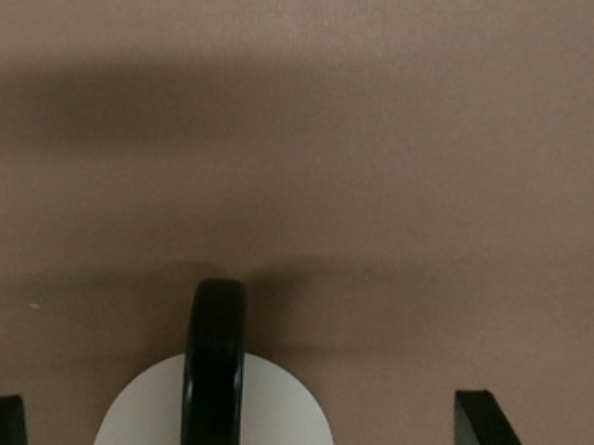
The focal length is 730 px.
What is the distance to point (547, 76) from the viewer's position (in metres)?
0.251

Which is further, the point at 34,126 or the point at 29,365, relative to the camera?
the point at 29,365

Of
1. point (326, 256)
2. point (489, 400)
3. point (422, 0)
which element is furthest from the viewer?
point (326, 256)

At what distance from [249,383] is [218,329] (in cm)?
4.1

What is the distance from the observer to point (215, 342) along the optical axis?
21.8 cm

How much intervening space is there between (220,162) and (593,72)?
0.134 meters

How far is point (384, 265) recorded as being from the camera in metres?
0.266

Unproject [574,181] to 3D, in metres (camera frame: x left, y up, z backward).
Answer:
(-0.099, 0.015, -0.261)

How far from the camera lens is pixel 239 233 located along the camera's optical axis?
0.261 m

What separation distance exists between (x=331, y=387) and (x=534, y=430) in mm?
79

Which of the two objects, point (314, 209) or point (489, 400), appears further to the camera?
point (314, 209)

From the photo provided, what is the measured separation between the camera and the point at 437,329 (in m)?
0.273

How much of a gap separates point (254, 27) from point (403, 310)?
0.115 m

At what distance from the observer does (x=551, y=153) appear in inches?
10.15

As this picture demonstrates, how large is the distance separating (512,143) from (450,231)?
1.51 inches

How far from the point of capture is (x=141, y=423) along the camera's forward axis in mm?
235

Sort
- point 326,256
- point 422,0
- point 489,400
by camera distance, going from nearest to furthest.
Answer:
point 489,400 < point 422,0 < point 326,256

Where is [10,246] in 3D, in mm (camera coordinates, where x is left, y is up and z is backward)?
(102, -8, -259)

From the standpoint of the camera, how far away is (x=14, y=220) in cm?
25.7

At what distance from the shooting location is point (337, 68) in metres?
0.247

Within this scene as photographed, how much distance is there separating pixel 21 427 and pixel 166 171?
0.119 metres

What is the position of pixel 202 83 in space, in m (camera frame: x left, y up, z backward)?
(0.033, 0.048, -0.247)
